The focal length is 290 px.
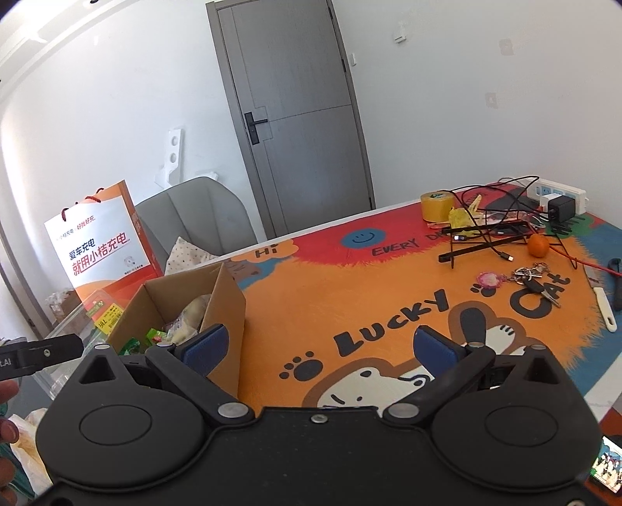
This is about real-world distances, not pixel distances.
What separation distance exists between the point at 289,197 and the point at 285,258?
5.108 feet

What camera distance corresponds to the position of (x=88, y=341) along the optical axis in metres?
0.352

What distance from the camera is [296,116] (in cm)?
185.3

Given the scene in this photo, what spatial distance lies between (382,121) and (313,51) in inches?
29.58

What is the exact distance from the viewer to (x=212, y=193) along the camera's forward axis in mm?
1060

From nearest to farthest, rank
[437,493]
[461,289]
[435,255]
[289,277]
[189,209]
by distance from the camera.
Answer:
1. [437,493]
2. [461,289]
3. [435,255]
4. [289,277]
5. [189,209]

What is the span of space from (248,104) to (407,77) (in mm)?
1102

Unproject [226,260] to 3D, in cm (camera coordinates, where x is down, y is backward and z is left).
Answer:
(0.9, -66.2, 21.9)

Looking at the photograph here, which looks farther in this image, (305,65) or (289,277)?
(305,65)

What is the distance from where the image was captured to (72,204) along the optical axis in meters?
1.650

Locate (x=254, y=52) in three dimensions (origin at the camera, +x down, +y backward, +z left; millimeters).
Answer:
(-1392, -1591, 447)

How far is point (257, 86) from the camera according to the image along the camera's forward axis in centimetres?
170.5

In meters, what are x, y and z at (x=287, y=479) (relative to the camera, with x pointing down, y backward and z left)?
(0.037, -0.038, 0.005)

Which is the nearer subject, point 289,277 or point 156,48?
point 289,277

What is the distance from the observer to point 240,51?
61.69 inches

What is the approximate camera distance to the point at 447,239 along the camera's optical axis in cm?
52.6

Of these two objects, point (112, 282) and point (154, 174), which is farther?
point (154, 174)

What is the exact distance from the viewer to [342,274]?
0.502 meters

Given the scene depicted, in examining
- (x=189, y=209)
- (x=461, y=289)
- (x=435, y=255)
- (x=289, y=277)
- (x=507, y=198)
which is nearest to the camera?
(x=461, y=289)

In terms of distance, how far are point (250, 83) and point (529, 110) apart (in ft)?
5.610

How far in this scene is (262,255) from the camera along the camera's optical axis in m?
0.640

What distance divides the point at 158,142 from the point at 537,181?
210.7 cm

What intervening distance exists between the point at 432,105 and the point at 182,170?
162.8 cm
